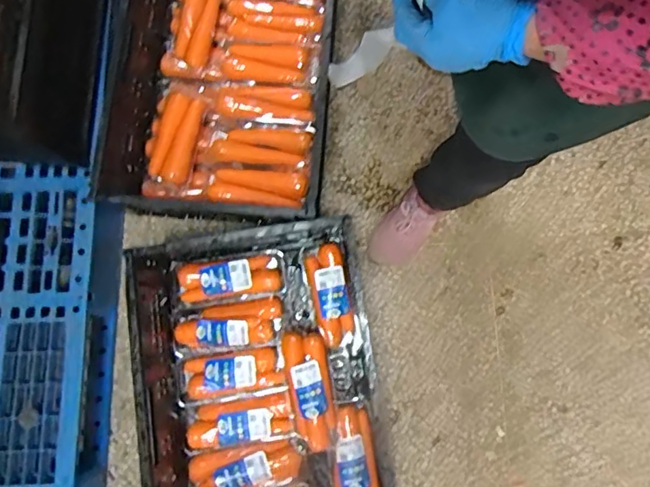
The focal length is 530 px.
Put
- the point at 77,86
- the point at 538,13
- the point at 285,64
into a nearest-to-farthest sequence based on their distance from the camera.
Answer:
the point at 538,13 → the point at 77,86 → the point at 285,64

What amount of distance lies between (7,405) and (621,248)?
1.284m

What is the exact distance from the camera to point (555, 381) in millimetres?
1161

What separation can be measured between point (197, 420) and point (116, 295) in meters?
0.312

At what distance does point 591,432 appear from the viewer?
1.147 metres

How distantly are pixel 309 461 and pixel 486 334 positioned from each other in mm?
449

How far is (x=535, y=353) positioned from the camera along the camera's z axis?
116.9 centimetres

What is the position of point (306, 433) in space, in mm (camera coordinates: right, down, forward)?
(-29, 362, 1100)

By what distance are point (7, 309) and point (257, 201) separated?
1.645 feet

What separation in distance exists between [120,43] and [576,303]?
110.5cm

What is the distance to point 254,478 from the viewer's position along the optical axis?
1095mm

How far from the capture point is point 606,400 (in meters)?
1.154

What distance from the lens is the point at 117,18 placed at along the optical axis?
1063 mm

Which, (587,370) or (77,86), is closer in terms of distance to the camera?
(77,86)

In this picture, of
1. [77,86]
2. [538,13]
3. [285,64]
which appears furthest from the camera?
[285,64]

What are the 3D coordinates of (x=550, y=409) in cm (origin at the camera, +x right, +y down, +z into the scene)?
(48.8, 34.6, 115.8)

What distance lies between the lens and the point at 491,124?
636 mm

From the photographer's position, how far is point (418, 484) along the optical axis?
1152 millimetres

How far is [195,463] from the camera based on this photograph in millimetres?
1105

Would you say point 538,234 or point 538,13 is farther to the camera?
point 538,234

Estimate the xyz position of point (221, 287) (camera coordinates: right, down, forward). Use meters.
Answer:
(-0.209, 0.083, 1.140)

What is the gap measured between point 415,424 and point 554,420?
29.6cm
